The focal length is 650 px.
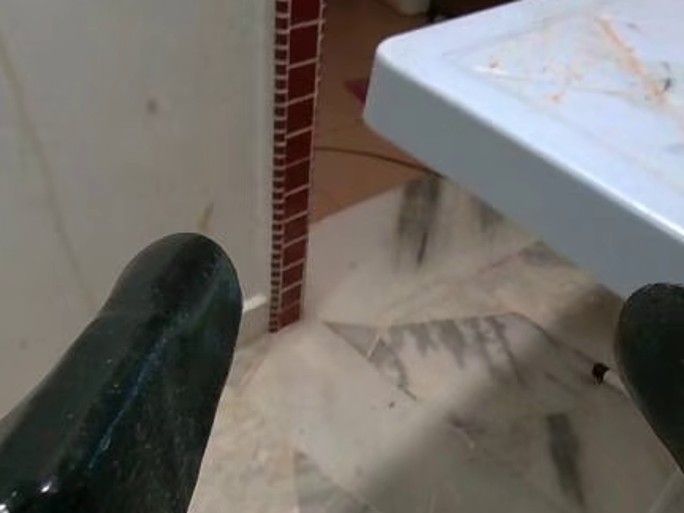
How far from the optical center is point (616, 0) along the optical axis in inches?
17.41

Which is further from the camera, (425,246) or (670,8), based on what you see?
(425,246)

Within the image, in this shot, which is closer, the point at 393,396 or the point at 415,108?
the point at 415,108

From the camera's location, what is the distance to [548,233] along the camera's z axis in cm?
29.3

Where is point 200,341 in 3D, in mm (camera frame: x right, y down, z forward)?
(-18, 11, 84)

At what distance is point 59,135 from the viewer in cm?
69.0

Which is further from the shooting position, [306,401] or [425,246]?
[425,246]

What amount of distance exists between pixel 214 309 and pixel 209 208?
0.807 m

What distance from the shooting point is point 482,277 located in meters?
1.224

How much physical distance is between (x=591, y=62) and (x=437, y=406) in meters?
0.733

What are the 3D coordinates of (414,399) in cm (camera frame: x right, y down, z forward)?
(11.5, 22.6, 100.8)

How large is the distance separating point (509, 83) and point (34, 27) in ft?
1.578

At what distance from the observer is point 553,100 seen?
0.318m

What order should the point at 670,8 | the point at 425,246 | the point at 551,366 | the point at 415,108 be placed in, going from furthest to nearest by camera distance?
the point at 425,246, the point at 551,366, the point at 670,8, the point at 415,108

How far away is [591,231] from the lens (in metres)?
0.276

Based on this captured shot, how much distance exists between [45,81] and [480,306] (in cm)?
79.8

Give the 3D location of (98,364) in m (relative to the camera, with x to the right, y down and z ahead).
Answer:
(-0.024, 0.011, 0.067)

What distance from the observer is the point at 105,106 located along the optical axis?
27.66 inches

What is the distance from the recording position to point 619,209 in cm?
26.2

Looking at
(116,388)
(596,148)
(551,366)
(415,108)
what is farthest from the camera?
(551,366)

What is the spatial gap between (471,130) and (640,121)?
0.295ft

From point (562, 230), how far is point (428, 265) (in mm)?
951

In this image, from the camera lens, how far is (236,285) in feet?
0.339
